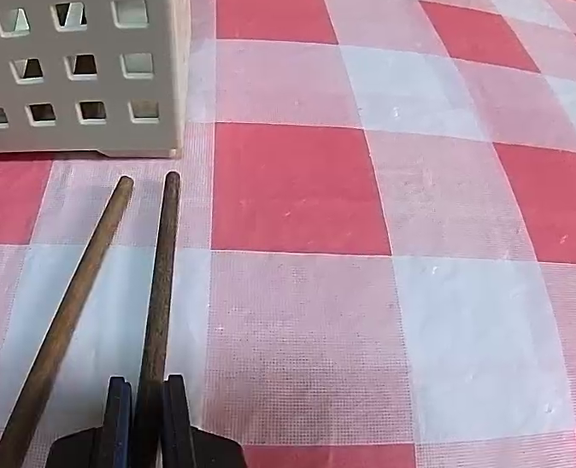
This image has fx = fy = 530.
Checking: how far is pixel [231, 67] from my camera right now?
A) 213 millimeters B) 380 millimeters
A) 213 millimeters
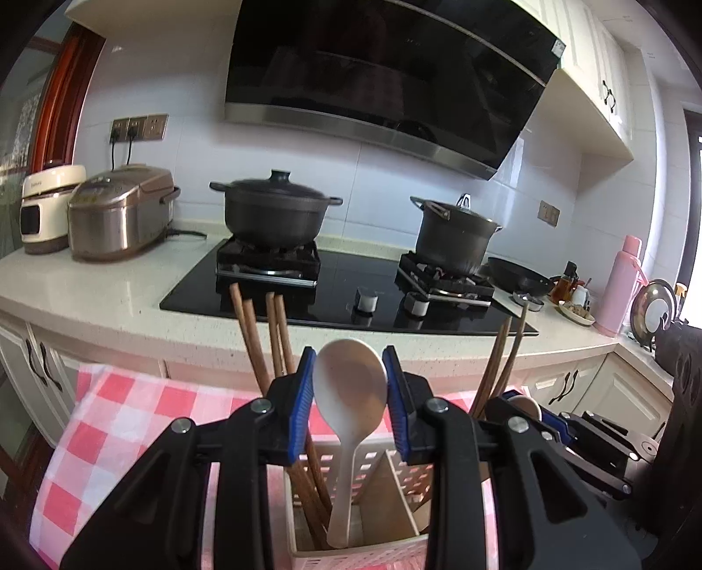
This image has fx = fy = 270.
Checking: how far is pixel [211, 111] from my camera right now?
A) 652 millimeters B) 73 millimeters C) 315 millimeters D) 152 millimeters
A) 652 millimeters
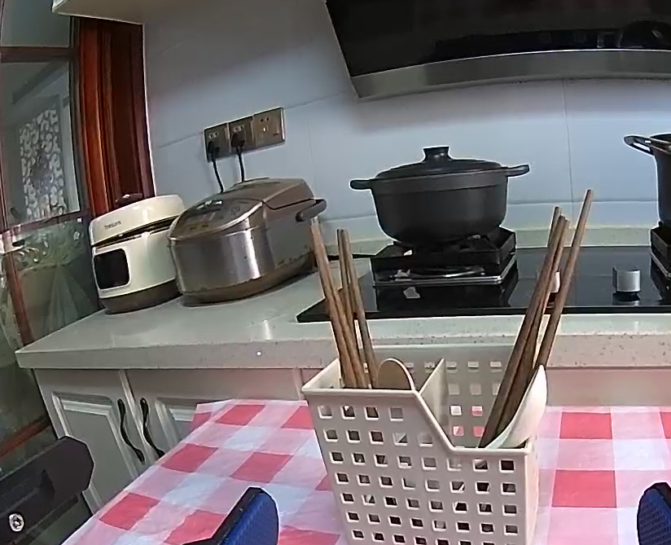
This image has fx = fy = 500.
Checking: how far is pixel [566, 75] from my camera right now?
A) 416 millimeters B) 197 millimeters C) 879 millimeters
C) 879 millimeters
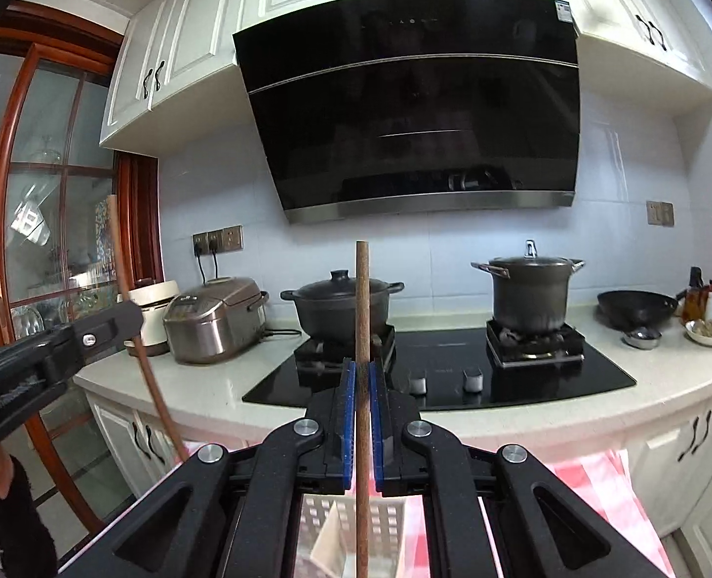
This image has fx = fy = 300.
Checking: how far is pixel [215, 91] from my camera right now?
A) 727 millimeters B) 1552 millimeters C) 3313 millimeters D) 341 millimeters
A) 727 millimeters
